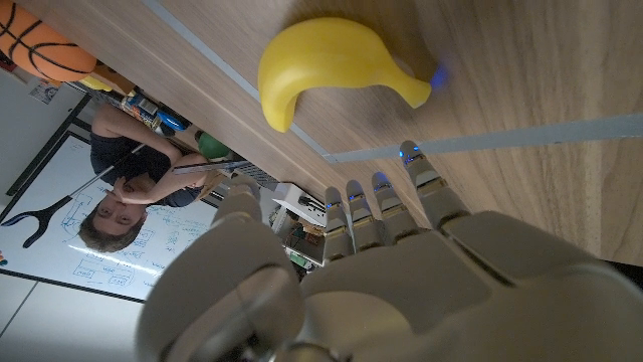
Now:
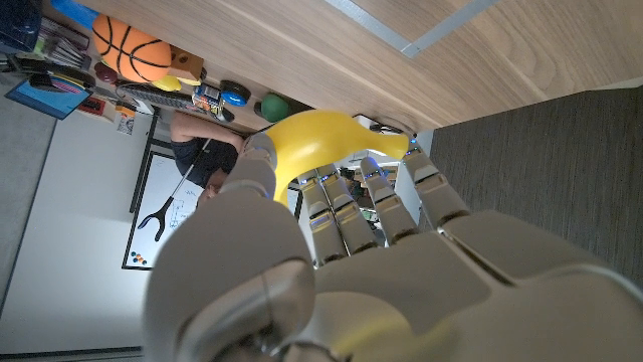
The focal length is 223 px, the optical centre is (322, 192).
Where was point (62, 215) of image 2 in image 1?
out of view
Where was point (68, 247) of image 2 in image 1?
out of view
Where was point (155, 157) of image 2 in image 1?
[71, 138]
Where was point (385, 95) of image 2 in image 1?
[313, 179]
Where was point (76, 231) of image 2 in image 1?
out of view
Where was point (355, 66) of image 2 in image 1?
[284, 150]
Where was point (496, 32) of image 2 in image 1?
[396, 176]
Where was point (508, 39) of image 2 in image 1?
[405, 184]
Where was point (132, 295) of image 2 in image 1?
out of view
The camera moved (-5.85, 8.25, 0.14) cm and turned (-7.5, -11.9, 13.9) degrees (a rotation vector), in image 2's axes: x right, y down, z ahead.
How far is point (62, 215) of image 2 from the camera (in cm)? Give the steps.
Same point in image 1: out of view, so can't triangulate
Depth by eye ≈ 162.5 cm
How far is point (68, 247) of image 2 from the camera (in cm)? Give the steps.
Same point in image 1: out of view, so can't triangulate
Depth by eye ≈ 164.5 cm
